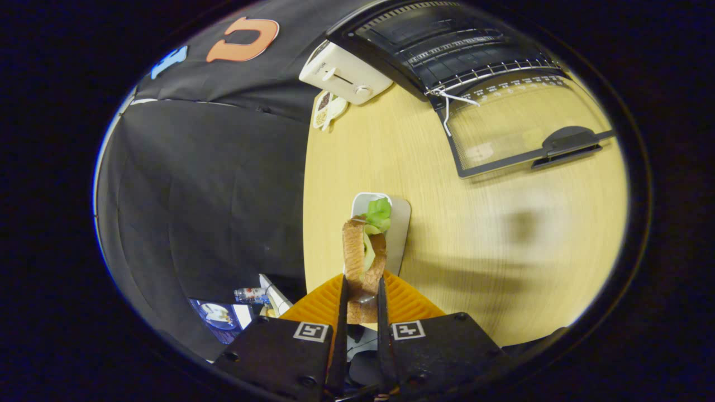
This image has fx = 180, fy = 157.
Q: Find the distance between the pale wood-grain counter located at 503,234 and the camera.
A: 0.146 m
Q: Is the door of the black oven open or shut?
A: The oven door is open.
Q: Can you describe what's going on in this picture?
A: A gripper with orange and black fingers reaches toward a sandwich with green lettuce at a white plate on a pale wooden table, with a white toaster and an open black oven nearby.
Q: What depth would a depth sensor at the camera report for the small white rectangular plate located at 397,234?
A: 0.214 m
Q: Based on this photo, what's the distance between the point at 227,218 and the pale wood-grain counter located at 503,234?
A: 1.007 m
Q: What's the depth of the sandwich located at 363,257 in this frame?
A: 0.127 m
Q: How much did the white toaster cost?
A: Can't tell from the photo.
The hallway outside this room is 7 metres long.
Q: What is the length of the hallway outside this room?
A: The hallway outside this room is 7 metres long.
